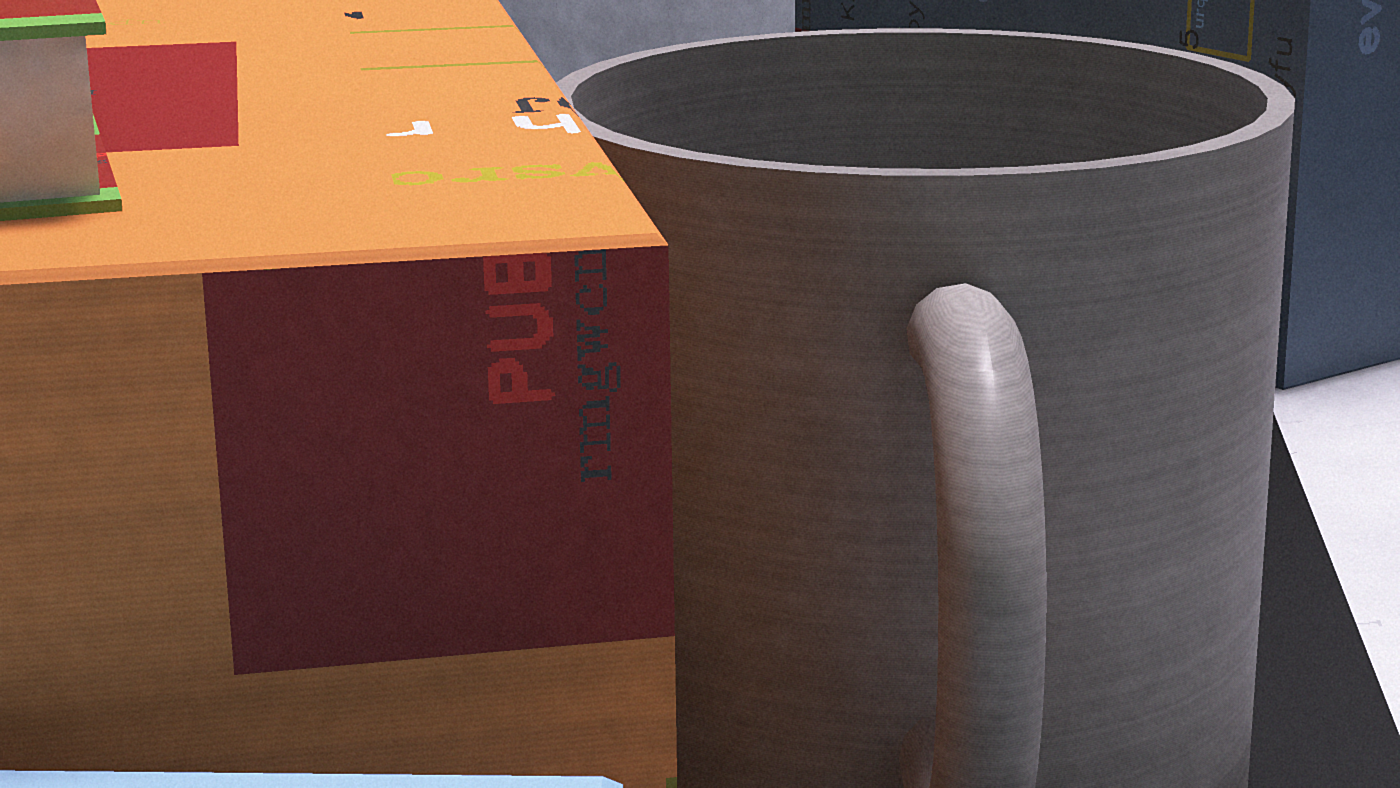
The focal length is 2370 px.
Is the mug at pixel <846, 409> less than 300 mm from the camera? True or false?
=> true
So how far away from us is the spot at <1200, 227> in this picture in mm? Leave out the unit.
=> 246
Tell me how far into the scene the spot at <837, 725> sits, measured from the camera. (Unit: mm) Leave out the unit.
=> 255
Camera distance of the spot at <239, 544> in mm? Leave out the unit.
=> 179
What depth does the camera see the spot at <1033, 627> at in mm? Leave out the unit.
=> 212
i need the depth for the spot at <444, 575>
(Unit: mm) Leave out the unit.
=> 183
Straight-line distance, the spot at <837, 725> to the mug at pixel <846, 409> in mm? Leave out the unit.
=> 36
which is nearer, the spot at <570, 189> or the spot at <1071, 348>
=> spot at <570, 189>
